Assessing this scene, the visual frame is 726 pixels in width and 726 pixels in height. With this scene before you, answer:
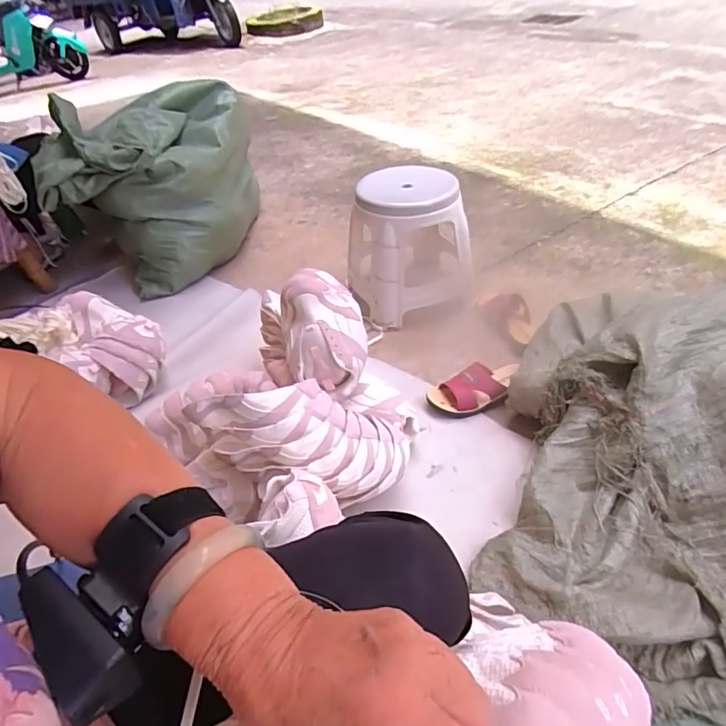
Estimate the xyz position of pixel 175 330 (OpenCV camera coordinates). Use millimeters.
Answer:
(-496, -86, 1253)

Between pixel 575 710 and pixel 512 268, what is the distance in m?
1.236

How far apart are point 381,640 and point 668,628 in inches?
22.80

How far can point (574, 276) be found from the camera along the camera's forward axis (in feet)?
4.278

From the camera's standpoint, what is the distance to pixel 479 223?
60.71 inches

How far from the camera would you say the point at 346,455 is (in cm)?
70.1

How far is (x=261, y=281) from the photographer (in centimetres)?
162.9

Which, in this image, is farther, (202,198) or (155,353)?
(202,198)

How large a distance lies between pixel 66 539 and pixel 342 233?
1.459 m

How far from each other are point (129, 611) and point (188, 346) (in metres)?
1.029

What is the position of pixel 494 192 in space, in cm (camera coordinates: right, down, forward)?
(47.7, -61.9, 171.2)

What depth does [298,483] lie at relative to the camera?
58.6 cm

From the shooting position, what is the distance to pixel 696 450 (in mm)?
713

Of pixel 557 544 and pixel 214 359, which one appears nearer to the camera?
pixel 557 544

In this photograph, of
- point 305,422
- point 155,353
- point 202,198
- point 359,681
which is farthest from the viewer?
point 202,198

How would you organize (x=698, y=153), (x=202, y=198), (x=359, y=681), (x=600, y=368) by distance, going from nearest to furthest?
(x=359, y=681)
(x=600, y=368)
(x=202, y=198)
(x=698, y=153)

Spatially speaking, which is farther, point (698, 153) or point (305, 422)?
point (698, 153)

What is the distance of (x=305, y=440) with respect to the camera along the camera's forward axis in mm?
685

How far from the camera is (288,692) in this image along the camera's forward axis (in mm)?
188

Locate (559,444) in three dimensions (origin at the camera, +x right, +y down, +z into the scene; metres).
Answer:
(0.328, 0.137, 0.789)

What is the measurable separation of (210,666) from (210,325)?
3.643 ft

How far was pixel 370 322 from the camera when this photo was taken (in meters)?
1.193

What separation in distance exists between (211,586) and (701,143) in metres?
2.376
